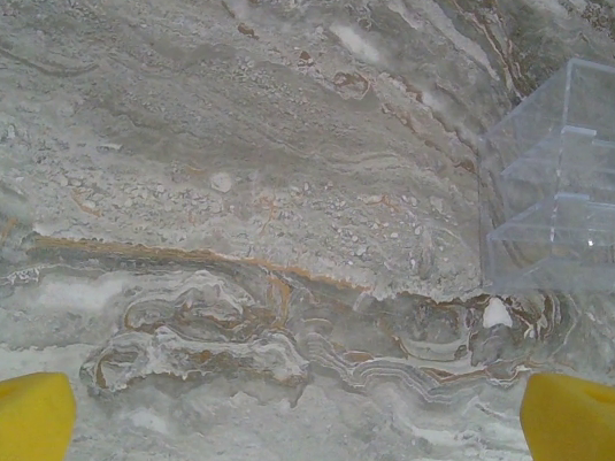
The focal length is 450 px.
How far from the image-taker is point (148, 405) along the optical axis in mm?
200

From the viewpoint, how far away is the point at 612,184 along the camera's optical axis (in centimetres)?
31.9

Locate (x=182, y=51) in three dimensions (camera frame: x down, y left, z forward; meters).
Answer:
(-0.090, 0.063, 0.222)

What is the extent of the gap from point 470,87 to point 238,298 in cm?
19.3

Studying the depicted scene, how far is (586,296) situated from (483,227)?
9.2 cm

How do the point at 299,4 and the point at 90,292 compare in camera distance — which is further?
the point at 299,4

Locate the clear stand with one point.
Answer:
(567, 194)

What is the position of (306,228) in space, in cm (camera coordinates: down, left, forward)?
(-0.1, 0.1, 23.6)

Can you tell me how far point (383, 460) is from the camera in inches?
9.36

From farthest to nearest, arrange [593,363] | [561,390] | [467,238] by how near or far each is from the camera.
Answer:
[593,363] > [467,238] > [561,390]

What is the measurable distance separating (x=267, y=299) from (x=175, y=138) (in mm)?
91

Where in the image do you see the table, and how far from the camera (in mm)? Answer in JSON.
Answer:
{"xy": [205, 125], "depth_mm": 223}

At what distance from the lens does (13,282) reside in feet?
0.612

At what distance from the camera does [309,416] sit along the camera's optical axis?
22.6 cm

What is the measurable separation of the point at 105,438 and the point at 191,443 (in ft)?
0.124

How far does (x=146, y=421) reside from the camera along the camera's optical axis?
0.654ft

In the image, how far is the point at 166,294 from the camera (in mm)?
208

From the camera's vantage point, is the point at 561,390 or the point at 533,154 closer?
the point at 561,390

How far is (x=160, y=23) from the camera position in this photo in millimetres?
220
